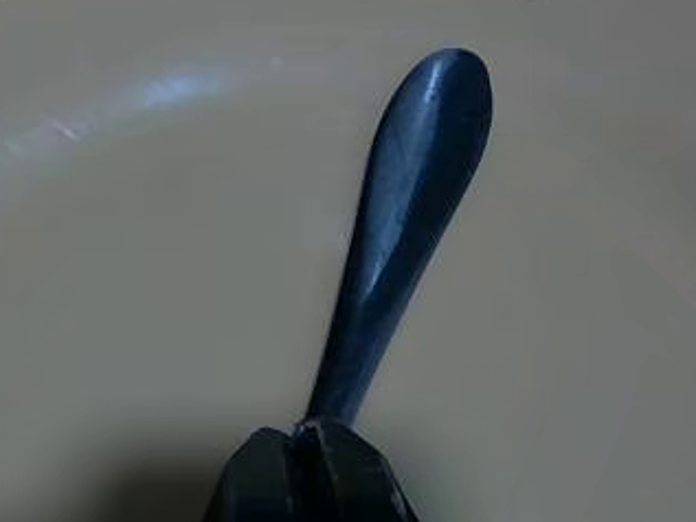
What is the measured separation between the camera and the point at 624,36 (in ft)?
0.492

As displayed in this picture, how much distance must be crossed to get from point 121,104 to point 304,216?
39 millimetres

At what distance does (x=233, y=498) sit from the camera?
80mm

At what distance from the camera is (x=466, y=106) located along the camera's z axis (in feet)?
0.487

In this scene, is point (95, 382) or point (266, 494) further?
point (95, 382)

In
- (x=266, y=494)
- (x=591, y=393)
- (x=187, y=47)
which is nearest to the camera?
(x=266, y=494)

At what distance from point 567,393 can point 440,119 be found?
0.047m

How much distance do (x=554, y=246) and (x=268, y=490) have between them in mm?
76

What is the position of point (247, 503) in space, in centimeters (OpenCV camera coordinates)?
(-0.9, 2.2, 8.0)

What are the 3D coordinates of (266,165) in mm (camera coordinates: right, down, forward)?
(-14, -16, 150)

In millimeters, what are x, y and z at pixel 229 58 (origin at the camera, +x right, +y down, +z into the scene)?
(-20, -35, 156)

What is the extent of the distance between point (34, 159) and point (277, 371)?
5.7cm

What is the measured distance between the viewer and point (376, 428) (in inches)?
5.08

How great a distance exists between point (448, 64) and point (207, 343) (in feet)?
0.194

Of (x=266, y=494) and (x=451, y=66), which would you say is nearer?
(x=266, y=494)

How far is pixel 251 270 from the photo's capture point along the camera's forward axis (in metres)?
0.141

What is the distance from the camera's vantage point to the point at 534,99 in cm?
15.1

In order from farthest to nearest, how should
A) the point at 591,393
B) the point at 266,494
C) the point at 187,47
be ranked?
the point at 187,47 > the point at 591,393 > the point at 266,494

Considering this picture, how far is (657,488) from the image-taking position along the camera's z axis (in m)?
0.124

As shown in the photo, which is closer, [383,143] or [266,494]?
[266,494]

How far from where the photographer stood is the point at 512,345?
0.444 feet

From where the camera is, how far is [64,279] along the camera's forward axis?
0.463 ft

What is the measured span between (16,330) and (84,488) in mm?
29
